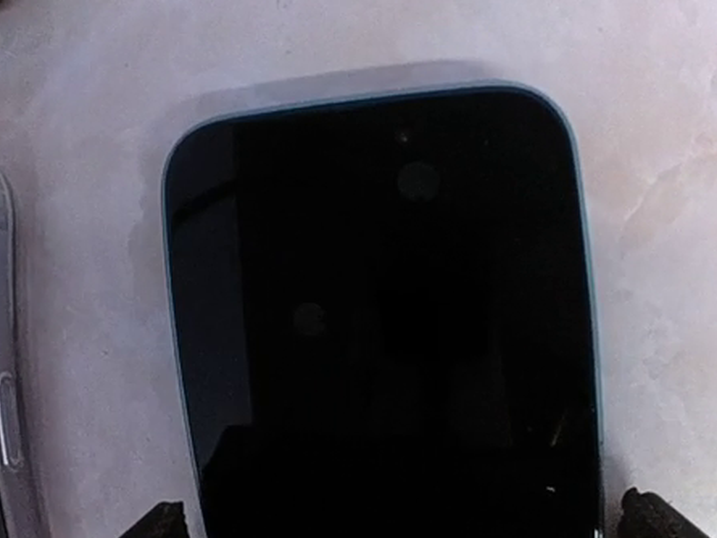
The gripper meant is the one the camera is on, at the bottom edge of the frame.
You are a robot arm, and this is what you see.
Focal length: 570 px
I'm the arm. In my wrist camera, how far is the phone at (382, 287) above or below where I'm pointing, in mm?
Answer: up: 42 mm
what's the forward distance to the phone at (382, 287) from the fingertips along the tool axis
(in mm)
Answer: 17 mm
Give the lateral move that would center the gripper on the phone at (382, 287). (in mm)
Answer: left: 4 mm
